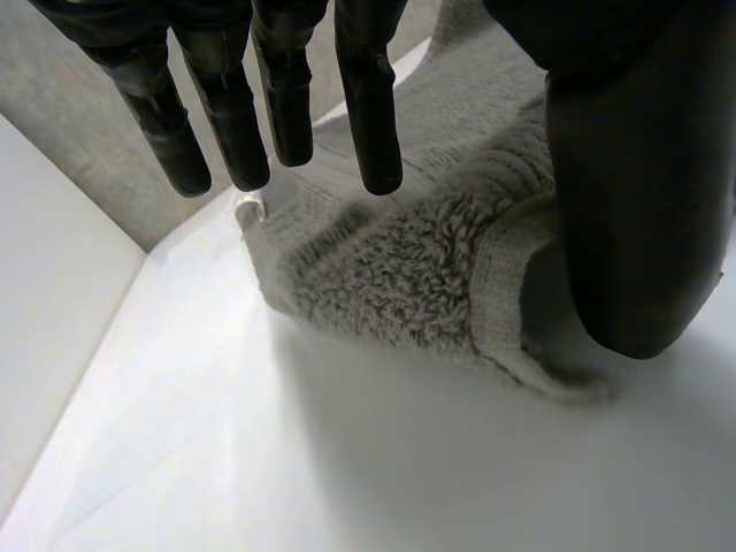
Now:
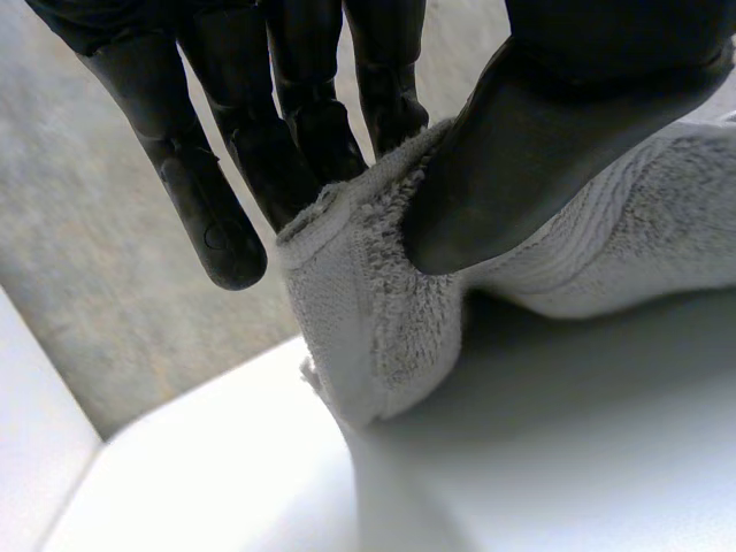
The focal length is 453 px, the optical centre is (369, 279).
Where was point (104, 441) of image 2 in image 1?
[147, 253]
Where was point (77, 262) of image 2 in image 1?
[78, 107]
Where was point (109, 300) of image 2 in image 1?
[116, 138]
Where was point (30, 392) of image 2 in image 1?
[77, 215]
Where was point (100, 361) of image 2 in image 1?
[125, 191]
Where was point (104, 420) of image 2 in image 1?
[142, 238]
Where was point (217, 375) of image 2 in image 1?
[223, 191]
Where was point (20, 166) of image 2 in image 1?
out of view
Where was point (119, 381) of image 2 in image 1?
[145, 206]
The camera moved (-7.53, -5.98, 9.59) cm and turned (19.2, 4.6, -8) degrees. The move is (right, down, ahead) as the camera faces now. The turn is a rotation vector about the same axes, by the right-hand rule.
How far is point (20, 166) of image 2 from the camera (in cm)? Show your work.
In image 1: out of view, so can't triangulate
Depth ~ 48.2 cm
